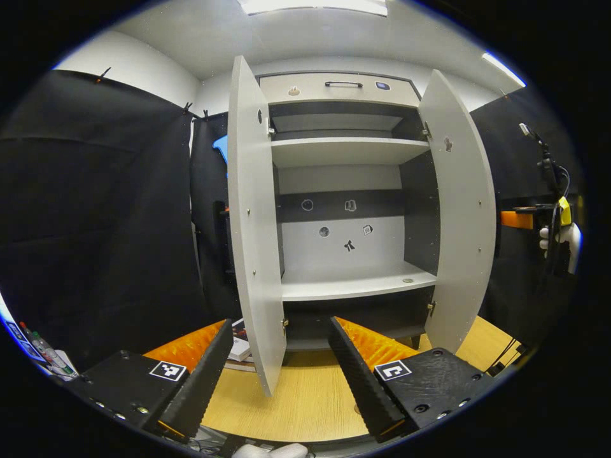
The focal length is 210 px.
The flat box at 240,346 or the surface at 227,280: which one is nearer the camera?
the flat box at 240,346
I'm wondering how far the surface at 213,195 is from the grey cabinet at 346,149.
about 728mm
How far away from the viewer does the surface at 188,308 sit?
about 860mm
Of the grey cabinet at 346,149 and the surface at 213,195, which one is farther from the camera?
the surface at 213,195
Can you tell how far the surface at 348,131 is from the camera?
about 697mm
